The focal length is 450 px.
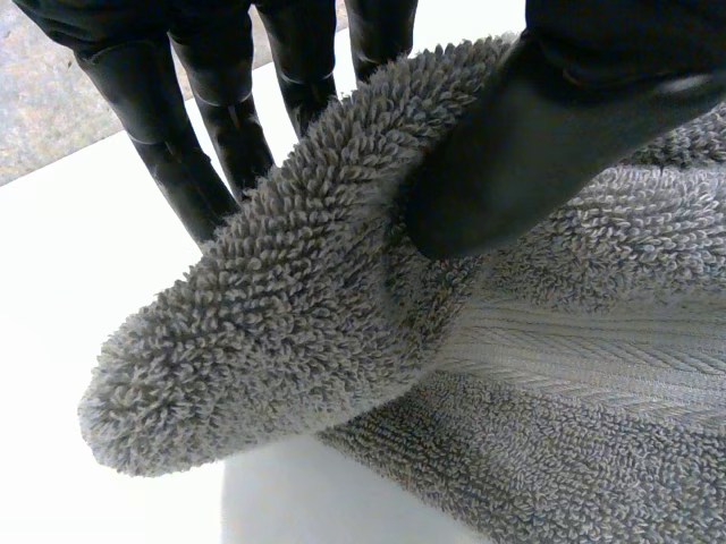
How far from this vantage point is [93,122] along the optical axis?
62.8 centimetres

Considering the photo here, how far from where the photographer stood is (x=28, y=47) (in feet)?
1.826

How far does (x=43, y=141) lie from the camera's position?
2.005 ft

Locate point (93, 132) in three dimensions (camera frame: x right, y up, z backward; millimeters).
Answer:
(-388, 207, -633)

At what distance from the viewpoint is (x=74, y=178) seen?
560mm

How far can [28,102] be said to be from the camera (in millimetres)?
583

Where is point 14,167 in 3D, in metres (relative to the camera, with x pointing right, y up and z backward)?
(-0.483, 0.150, -0.610)

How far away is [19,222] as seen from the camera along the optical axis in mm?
504

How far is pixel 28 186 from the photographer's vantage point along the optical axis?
0.577 m

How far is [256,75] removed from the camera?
652mm

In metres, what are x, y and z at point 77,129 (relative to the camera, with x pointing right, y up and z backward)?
(-0.404, 0.207, -0.623)

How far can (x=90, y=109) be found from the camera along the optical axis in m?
0.618
